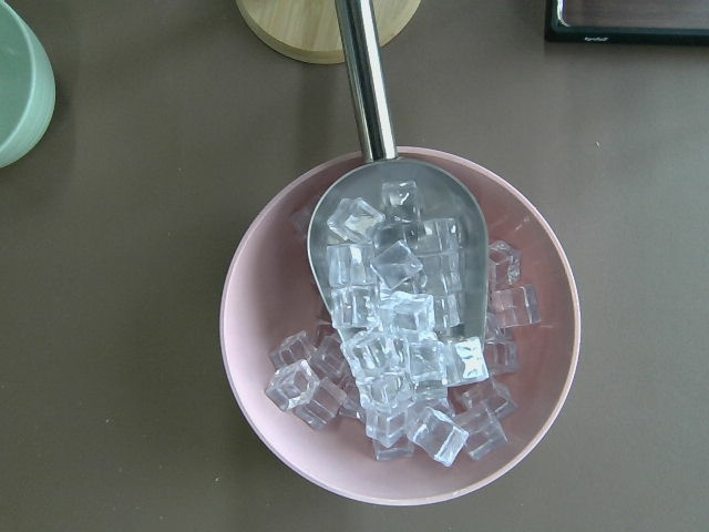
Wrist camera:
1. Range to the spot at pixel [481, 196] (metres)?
Somewhere near 0.304 m.
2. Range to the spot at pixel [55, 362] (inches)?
15.8 in.
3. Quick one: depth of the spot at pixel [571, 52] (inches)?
Approximately 14.7 in.
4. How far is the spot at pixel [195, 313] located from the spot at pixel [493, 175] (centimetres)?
It's about 24.4 cm.
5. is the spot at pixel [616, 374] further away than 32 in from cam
no
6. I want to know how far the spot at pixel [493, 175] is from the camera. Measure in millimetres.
The camera is 280 mm from the spot at pixel [493, 175].
